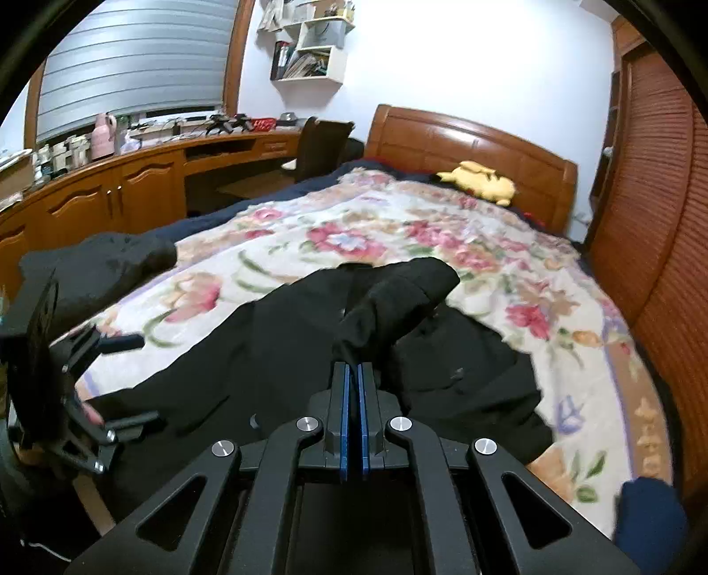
Prompt: Checking: how far is the surface at (286, 448) from my camera right now in inches? Tell me briefly.
Response: The range from the camera to the surface at (286, 448) is 2.6 in.

Prompt: What's the as-the-crow-flies distance from the surface at (538, 149) to the surface at (533, 197) in inches? Tell me briefly.
Response: The straight-line distance between the surface at (538, 149) and the surface at (533, 197) is 11.3 in.

Prompt: Checking: how far is the surface at (538, 149) from my camera right now in inches? Tell me briefly.
Response: The surface at (538, 149) is at a depth of 42.0 in.

Prompt: Taking 67 in as the threshold, is the surface at (533, 197) beyond it from the camera? (Y/N)
Response: N.

Prompt: Check: the surface at (526, 126) nearer than 70 in to camera? (Y/N)
Response: Y.

